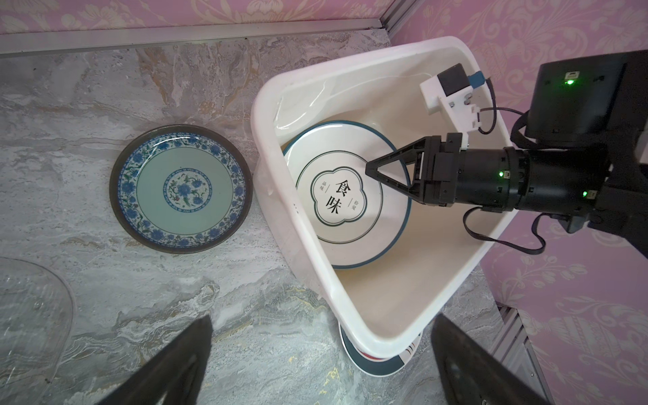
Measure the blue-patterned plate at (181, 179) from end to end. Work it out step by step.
Actual size ~ 15.0 cm
Edge pixels: (180, 125), (180, 252)
Size in the image = 252 - 125 = 127 px
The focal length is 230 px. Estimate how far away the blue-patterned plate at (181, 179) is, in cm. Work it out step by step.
Distance = focal length * actual size / size in the image = 230 * 15.0 / 127 = 27.2 cm
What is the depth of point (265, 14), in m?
0.384
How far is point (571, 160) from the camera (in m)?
0.197
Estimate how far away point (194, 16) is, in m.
0.334
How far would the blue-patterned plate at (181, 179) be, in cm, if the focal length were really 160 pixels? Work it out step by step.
Distance = focal length * actual size / size in the image = 160 * 15.0 / 127 = 18.9 cm
